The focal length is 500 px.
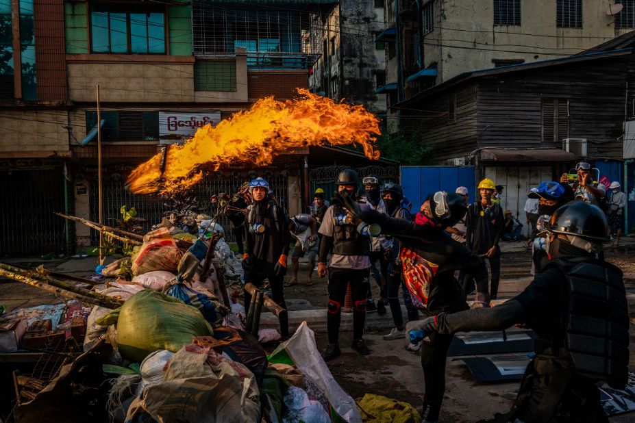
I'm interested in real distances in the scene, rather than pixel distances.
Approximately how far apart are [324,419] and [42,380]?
189 cm

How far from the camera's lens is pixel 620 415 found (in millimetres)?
4086

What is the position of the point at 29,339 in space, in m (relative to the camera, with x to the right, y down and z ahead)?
(-2.38, 1.06, 4.10)

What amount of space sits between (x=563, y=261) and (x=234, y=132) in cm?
926

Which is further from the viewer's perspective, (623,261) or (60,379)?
(623,261)

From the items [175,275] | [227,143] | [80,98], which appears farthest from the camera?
[80,98]

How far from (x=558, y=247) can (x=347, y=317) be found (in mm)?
4656

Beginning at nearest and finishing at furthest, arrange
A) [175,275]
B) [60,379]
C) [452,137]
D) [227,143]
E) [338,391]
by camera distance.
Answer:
[60,379], [338,391], [175,275], [227,143], [452,137]

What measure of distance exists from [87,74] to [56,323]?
12373mm

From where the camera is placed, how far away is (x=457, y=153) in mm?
20625

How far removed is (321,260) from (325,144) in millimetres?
10861

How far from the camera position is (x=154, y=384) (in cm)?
274

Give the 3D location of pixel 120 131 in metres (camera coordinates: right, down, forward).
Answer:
(-6.36, -2.57, 16.02)

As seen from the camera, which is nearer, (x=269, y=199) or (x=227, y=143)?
(x=269, y=199)

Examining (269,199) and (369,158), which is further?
(369,158)

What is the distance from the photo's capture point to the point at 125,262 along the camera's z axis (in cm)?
699

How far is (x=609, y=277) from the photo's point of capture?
2537 millimetres

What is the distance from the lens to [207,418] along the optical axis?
9.17 ft

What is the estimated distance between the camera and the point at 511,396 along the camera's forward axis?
4.54 meters

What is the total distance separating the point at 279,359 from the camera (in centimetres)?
394

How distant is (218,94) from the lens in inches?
648

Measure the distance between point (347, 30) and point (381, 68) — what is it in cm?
334

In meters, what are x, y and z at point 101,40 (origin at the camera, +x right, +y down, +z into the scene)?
(-6.96, -5.51, 15.95)
